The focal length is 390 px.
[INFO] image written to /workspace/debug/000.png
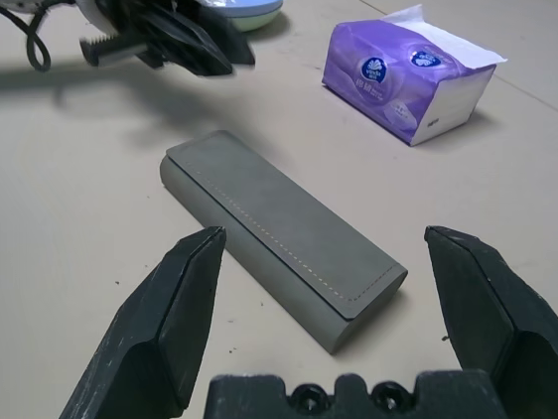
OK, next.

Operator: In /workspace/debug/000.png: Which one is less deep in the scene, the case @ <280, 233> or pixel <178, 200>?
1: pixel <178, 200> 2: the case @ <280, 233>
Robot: 2
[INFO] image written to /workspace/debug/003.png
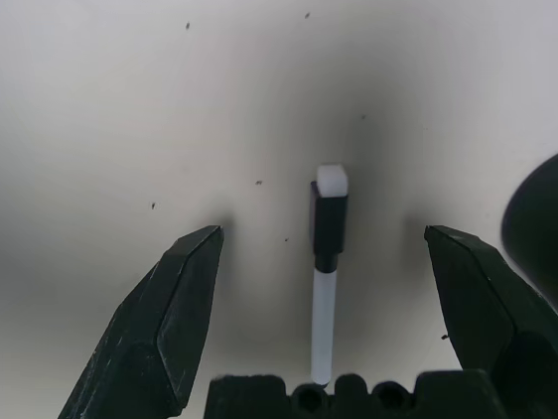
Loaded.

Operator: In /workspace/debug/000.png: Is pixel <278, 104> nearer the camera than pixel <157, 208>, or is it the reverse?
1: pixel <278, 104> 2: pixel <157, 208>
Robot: 2
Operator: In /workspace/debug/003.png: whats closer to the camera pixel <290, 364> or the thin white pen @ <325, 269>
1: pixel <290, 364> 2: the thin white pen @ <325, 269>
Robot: 2
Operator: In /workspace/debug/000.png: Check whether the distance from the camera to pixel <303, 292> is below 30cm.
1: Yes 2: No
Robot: 1
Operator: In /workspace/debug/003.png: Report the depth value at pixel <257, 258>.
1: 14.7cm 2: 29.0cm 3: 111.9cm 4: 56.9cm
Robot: 1
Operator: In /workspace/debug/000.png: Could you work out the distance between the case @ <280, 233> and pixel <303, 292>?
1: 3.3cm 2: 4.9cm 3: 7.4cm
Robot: 1
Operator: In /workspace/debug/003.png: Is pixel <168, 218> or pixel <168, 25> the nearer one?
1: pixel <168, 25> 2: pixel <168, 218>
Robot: 1
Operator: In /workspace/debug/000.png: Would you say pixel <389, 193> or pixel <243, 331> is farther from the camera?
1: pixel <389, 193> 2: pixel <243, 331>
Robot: 1
